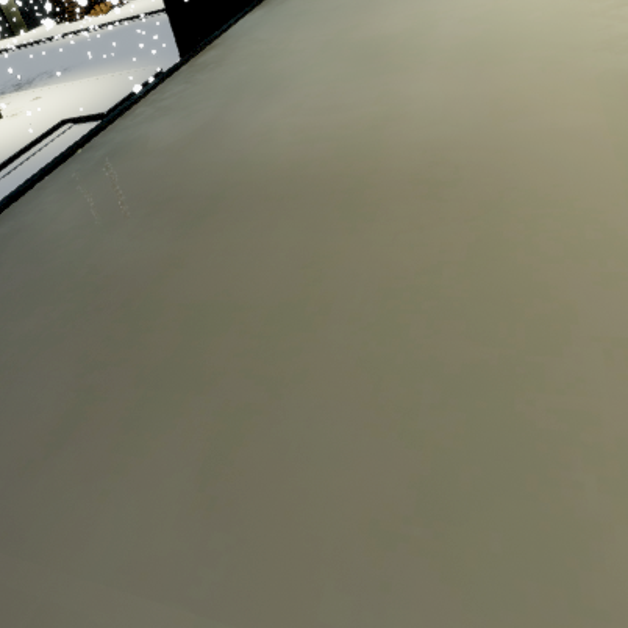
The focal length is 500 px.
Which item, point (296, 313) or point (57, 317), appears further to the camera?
point (57, 317)

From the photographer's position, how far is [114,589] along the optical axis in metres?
0.72

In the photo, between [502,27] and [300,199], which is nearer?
[300,199]

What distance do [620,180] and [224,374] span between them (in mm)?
1100

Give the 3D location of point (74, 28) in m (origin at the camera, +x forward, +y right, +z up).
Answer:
(39.04, -18.65, 21.80)

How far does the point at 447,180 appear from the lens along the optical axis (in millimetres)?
1550

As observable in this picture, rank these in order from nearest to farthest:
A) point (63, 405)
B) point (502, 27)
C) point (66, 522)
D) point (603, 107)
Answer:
point (66, 522) → point (63, 405) → point (603, 107) → point (502, 27)

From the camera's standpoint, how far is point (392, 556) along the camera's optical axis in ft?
2.34

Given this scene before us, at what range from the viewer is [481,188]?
148 centimetres

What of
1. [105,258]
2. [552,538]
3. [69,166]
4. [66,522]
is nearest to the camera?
[552,538]

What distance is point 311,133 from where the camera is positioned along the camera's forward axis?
204 cm

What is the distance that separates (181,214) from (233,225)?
0.81ft

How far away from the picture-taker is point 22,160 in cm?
1654

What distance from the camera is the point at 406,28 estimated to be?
9.55ft

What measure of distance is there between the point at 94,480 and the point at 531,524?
75cm

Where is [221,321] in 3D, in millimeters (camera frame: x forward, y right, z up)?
(1217, -233, -20)

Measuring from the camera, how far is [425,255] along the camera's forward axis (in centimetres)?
128

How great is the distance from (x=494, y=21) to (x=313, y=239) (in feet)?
6.26

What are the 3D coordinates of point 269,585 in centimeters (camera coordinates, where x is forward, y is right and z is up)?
(70, -7, -40)

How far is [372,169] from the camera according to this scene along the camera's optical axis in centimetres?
170

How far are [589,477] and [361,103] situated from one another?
1.80m

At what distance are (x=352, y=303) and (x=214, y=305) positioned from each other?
1.16 feet

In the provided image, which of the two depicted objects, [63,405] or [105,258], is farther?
[105,258]
